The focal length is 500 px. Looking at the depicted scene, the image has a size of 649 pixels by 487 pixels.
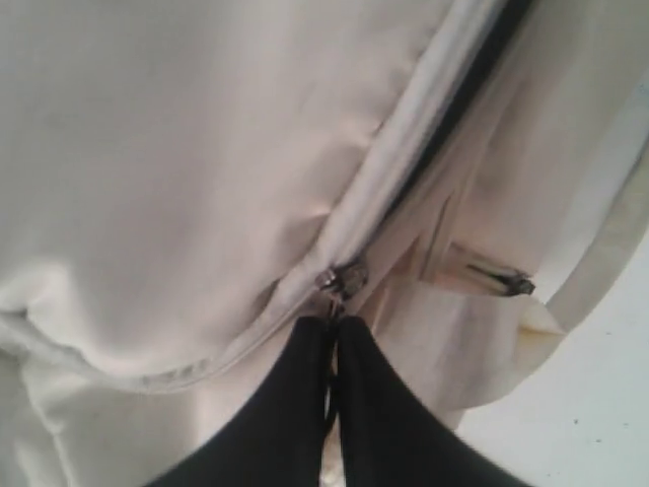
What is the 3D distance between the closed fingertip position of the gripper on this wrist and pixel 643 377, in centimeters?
21.9

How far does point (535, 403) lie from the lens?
27.3 cm

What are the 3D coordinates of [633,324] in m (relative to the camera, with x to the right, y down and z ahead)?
(0.159, 0.053, 0.259)

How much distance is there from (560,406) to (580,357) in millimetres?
29

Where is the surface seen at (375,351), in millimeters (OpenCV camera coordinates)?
(10, 25, 98)

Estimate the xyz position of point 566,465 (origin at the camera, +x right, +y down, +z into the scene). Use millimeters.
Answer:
(131, 131, 271)

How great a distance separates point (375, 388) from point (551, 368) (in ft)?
0.73

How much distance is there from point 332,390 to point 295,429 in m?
0.04

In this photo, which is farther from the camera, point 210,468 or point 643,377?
point 643,377

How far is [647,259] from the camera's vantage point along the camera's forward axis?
0.839ft

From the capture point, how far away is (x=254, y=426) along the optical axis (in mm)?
73

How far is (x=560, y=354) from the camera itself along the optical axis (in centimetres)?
26.8

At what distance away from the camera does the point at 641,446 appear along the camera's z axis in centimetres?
26.1

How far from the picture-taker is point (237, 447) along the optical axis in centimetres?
6.8

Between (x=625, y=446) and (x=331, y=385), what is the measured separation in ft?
0.77

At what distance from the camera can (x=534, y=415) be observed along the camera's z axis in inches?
10.77

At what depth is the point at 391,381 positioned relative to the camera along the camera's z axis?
0.09m

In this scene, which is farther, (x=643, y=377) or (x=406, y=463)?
(x=643, y=377)

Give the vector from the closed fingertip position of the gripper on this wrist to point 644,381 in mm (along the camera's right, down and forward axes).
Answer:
(163, 51, 139)

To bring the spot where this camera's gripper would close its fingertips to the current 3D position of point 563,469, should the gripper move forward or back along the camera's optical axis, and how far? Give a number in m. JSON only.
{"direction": "forward", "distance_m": 0.152}

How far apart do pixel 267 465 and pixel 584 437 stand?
0.871ft

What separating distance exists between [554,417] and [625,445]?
1.44 inches

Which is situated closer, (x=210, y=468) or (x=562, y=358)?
(x=210, y=468)

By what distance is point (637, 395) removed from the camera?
260mm
